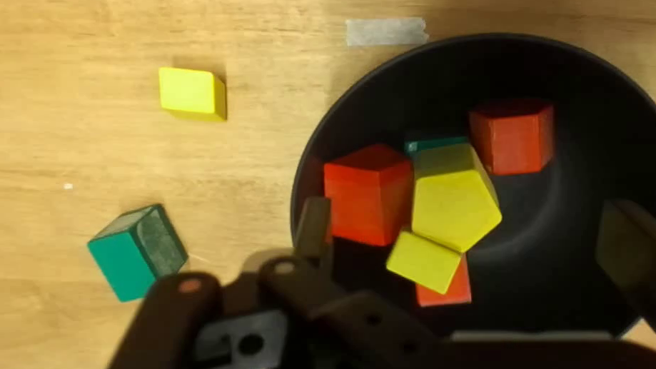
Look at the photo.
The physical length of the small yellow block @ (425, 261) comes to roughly 28mm.
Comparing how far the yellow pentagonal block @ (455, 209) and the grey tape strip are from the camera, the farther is the grey tape strip.
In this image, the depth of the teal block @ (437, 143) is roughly 250mm.
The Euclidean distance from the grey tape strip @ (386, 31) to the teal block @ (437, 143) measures 63mm.
